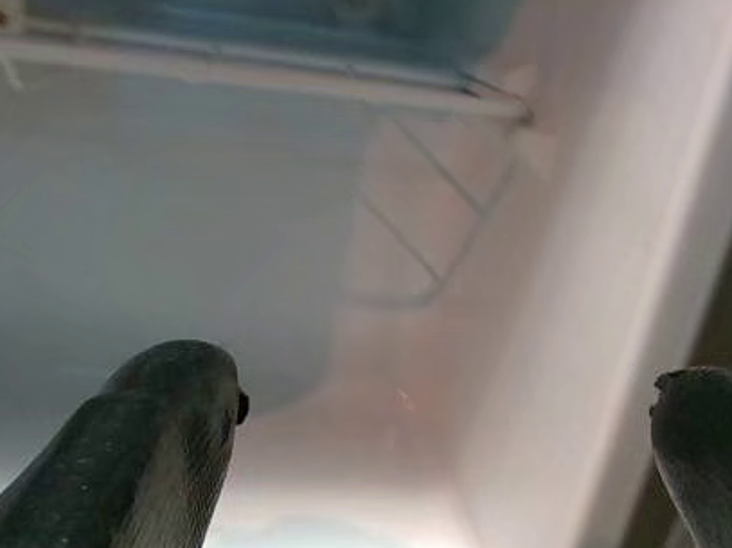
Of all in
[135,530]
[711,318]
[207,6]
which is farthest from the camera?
[207,6]

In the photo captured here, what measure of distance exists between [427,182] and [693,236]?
0.598ft

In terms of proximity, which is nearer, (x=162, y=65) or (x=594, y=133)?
(x=594, y=133)

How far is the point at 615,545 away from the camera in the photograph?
0.193 metres

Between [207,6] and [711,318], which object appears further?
[207,6]

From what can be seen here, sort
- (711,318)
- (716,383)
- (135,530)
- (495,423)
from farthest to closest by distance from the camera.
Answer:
(495,423) → (711,318) → (716,383) → (135,530)

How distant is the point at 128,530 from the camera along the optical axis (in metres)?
0.063

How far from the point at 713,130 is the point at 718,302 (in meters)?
0.039

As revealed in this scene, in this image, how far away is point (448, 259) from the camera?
0.330m

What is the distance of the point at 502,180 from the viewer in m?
0.282

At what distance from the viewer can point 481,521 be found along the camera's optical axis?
0.263 m

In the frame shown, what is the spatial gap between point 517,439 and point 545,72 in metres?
0.126

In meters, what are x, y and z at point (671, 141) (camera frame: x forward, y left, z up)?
(0.167, -0.071, 0.031)

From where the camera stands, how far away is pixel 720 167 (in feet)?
0.515

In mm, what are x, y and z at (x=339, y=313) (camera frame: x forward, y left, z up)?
(359, 13, -20)

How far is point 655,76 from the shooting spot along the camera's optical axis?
0.583 ft

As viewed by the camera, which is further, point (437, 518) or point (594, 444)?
point (437, 518)

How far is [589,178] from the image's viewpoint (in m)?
0.211

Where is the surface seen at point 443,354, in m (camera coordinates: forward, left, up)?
(0.327, -0.035, -0.037)

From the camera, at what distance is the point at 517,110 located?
0.261 metres

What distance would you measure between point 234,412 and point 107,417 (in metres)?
0.028

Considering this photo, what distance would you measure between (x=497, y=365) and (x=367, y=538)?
0.086m

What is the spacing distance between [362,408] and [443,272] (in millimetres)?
79
